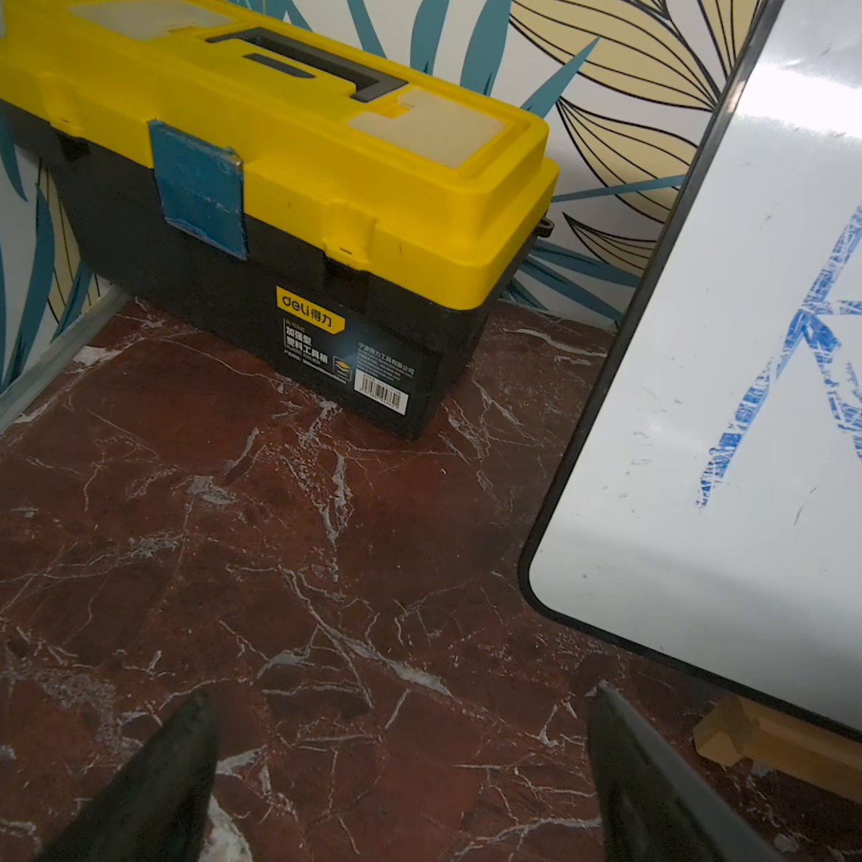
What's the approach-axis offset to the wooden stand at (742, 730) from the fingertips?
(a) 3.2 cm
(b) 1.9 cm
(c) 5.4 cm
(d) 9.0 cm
(d) 9.0 cm

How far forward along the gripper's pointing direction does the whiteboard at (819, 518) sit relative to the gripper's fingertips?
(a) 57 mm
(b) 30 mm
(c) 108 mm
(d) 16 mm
(c) 108 mm

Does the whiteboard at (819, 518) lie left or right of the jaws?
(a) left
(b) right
(b) right

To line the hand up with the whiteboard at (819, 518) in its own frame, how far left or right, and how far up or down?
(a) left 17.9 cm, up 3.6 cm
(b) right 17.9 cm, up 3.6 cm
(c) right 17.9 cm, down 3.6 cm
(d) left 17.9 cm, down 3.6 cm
(c) right 17.9 cm, down 3.6 cm

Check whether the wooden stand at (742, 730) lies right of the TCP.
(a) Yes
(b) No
(a) Yes

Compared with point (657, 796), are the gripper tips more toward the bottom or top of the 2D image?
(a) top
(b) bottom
(a) top

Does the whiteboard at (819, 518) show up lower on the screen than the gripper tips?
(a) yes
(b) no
(b) no

